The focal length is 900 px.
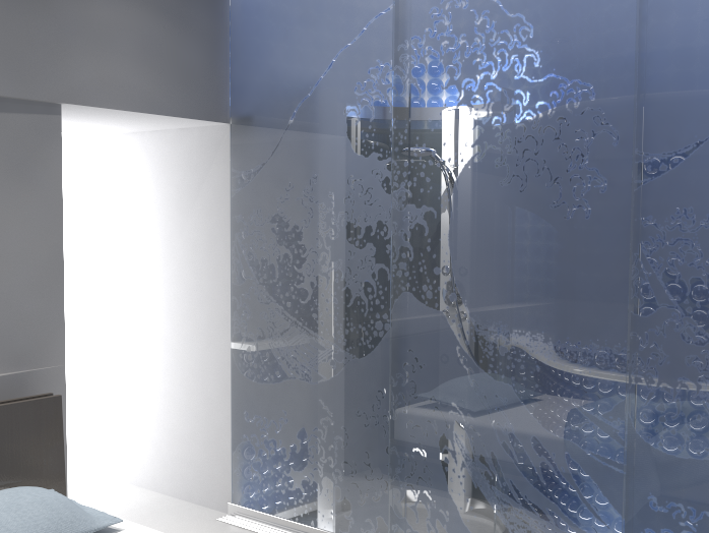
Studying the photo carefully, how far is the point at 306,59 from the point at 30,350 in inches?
69.6

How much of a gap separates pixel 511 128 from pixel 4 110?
1998mm

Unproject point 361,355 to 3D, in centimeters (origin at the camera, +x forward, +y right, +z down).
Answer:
(403, 3, 40)

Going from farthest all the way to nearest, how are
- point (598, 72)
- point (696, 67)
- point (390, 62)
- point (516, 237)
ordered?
point (390, 62), point (516, 237), point (598, 72), point (696, 67)

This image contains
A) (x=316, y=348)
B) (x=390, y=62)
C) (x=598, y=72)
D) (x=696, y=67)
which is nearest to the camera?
(x=696, y=67)

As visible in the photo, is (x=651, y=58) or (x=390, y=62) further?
(x=390, y=62)

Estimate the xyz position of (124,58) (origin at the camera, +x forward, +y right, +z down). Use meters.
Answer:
(4.00, -1.02, -0.92)

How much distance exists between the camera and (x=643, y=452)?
3174mm

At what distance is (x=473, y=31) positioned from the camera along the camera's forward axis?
3.57 m

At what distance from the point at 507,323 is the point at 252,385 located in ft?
4.91

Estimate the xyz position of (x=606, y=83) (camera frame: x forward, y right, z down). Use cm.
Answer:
(324, 90, -65)

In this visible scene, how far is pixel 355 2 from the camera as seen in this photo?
13.0 feet

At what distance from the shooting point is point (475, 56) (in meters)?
3.57

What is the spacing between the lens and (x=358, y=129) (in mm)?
3990

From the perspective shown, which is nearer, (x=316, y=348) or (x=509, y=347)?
(x=509, y=347)

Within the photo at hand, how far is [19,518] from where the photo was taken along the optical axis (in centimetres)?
293

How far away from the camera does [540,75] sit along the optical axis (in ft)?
11.2

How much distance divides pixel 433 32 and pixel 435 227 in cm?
79

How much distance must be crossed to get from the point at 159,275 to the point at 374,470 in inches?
67.2

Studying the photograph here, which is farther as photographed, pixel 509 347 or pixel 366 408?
pixel 366 408

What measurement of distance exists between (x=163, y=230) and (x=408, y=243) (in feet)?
5.48

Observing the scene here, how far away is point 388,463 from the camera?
13.0ft

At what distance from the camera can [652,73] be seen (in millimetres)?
3109
